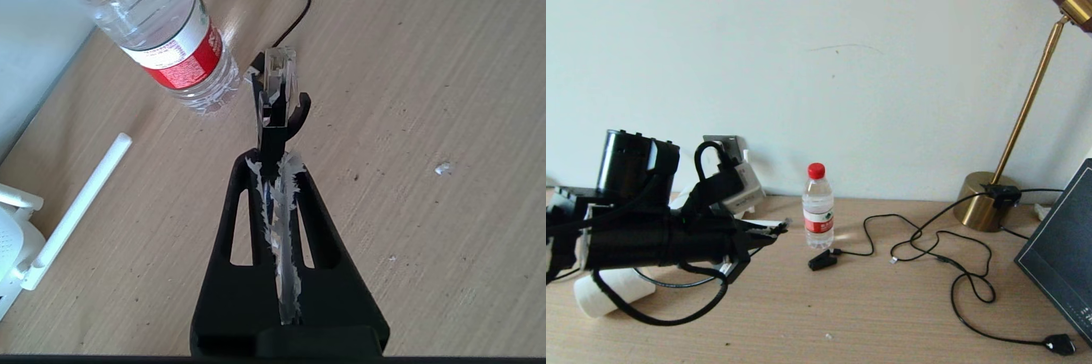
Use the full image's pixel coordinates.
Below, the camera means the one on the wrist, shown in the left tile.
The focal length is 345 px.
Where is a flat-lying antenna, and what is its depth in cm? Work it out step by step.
Pixel: (76, 209)
Endpoints: (23, 288), (128, 136)
Apparent size = √((128 - 23)² + (288 - 136)²) = 185 px
True size ≈ 17.6 cm
Distance from the camera = focal length · true size / apparent size = 345 · 17.6 / 185 = 32.8 cm
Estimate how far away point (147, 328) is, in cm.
30.0
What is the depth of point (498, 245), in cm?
24.4
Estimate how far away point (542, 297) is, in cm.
23.0
